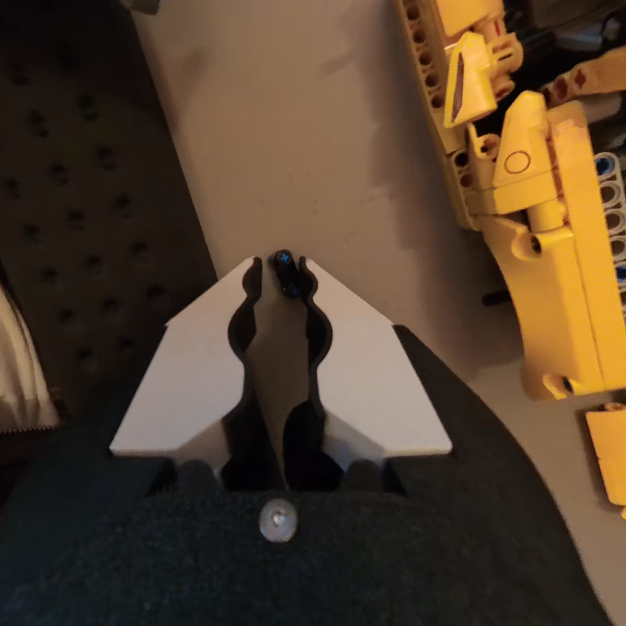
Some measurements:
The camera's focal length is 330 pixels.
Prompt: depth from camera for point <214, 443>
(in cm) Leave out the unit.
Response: 6.8

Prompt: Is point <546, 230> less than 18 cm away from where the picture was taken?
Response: yes

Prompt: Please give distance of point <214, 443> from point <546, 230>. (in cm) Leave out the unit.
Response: 10.6

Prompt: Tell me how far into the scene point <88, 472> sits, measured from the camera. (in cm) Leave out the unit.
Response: 5.8

